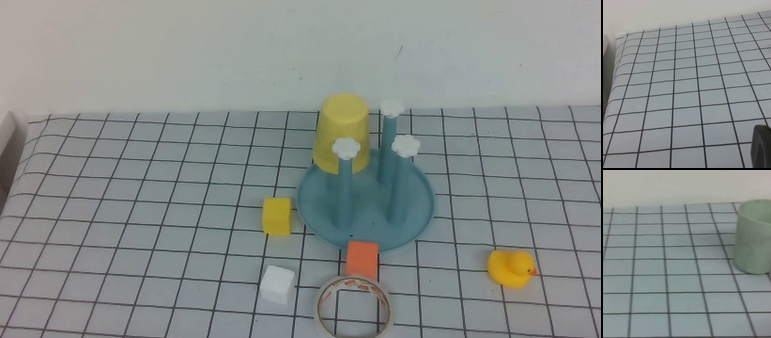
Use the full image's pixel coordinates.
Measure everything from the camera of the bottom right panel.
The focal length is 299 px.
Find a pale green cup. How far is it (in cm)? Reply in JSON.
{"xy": [763, 236], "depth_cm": 35.7}
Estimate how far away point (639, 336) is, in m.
0.324
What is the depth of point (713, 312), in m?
0.352
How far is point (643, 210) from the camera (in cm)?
54.6
